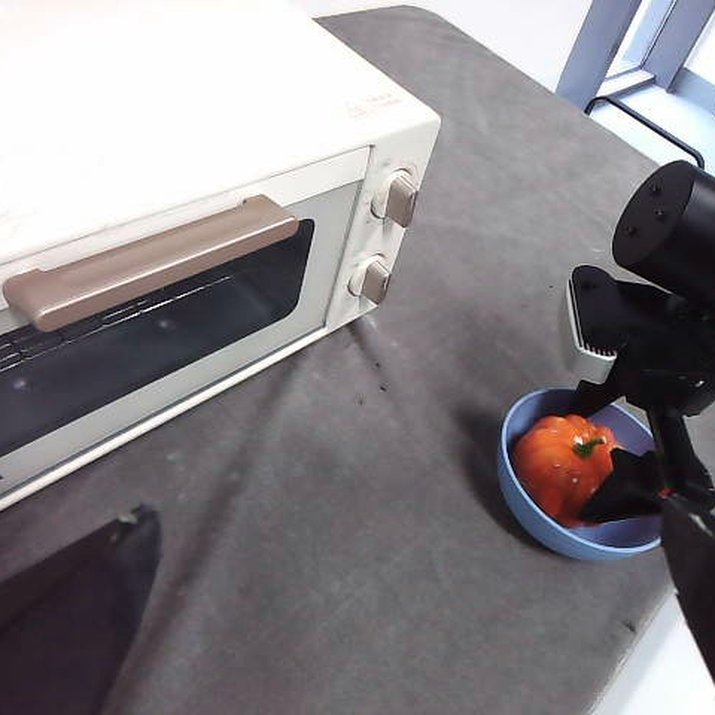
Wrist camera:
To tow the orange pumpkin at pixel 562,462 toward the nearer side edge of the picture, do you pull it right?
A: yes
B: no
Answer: A: yes
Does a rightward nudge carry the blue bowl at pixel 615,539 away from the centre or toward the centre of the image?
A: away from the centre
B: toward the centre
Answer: A: away from the centre
